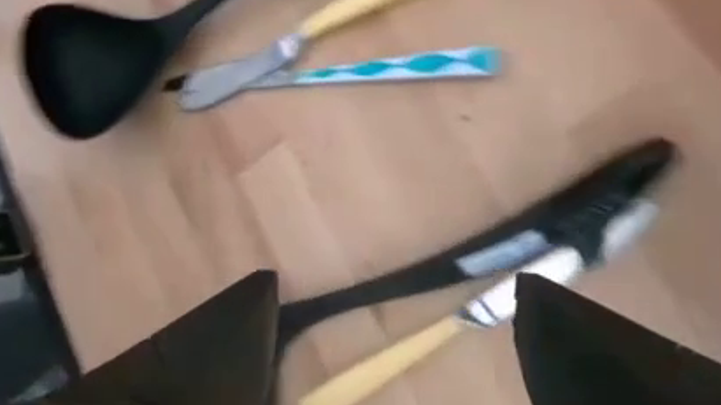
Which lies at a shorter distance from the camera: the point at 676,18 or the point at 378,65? The point at 676,18.
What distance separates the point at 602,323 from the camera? 8.3 cm.
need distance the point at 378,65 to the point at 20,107 32.7 cm.
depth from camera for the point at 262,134 35.6 cm.
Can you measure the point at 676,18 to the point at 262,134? 23.0 cm.
